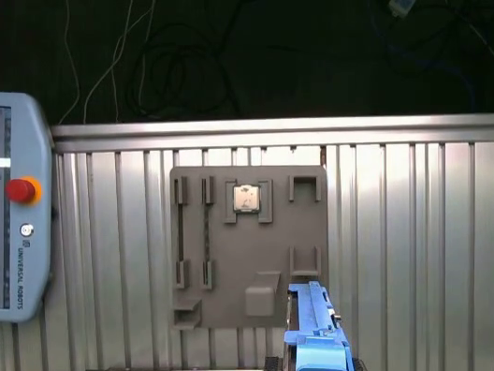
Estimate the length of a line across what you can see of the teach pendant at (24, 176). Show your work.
Physical span ≈ 29.3 cm
Endpoints: (24, 94), (24, 320)
Span in the image = 320 − 94 = 226 px
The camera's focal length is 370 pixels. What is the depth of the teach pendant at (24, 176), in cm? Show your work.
Depth = focal length × physical span ÷ span in the image = 370 × 29.3 ÷ 226 = 48.0 cm
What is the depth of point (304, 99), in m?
1.323
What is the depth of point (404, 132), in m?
0.495
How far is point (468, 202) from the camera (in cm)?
50.1
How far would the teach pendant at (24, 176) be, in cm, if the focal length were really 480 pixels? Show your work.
Depth = focal length × physical span ÷ span in the image = 480 × 29.3 ÷ 226 = 62.2 cm
